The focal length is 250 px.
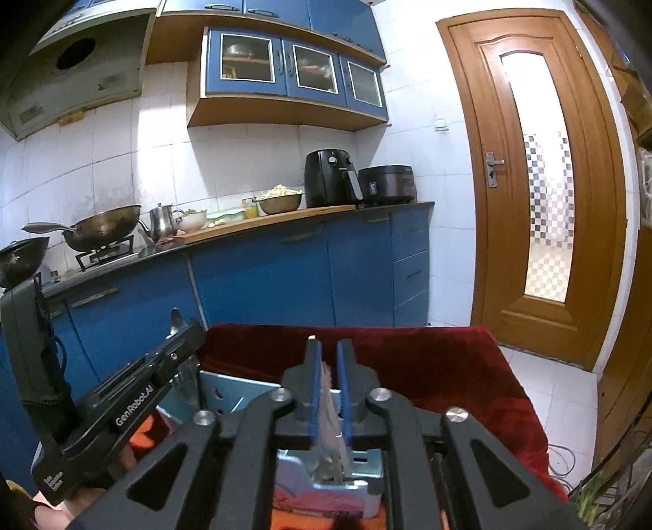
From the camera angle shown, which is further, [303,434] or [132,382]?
[132,382]

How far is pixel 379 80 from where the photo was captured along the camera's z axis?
1.153 meters

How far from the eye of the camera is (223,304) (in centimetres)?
66.5

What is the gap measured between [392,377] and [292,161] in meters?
1.263

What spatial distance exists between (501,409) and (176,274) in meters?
0.705

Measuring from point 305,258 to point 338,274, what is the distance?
16.2cm

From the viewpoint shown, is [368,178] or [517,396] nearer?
[517,396]

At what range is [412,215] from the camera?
1189 millimetres

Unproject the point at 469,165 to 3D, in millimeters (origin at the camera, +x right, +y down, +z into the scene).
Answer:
(734, -606, 1031)

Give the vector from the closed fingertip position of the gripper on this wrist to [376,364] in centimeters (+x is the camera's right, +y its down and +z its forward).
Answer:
(7.2, 8.3, 21.8)

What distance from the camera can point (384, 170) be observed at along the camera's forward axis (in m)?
1.168

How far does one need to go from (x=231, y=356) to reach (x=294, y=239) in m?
0.455

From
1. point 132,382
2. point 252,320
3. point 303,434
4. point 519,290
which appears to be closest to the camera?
point 303,434

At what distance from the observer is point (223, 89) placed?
0.666 m

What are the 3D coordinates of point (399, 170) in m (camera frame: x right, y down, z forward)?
(0.377, -0.581, 1.162)

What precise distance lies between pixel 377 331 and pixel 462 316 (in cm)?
115.9

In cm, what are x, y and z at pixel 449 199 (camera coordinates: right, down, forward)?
(66.7, -45.4, 119.0)

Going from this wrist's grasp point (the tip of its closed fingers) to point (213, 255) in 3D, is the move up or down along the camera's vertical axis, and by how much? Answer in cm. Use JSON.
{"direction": "up", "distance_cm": 11.1}

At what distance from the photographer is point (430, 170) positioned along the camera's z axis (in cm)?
121.2

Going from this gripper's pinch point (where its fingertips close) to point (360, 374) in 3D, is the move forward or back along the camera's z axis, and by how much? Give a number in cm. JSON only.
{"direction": "back", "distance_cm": 3.8}

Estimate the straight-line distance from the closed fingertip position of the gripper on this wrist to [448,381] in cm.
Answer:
23.8

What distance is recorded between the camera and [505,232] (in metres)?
1.002

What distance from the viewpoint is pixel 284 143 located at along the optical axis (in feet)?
3.934

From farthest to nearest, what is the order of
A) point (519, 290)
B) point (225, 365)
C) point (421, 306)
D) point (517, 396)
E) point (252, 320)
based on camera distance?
point (421, 306), point (519, 290), point (252, 320), point (225, 365), point (517, 396)

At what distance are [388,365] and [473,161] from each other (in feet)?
3.890

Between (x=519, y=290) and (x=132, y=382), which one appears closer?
(x=132, y=382)

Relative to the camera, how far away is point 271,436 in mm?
61
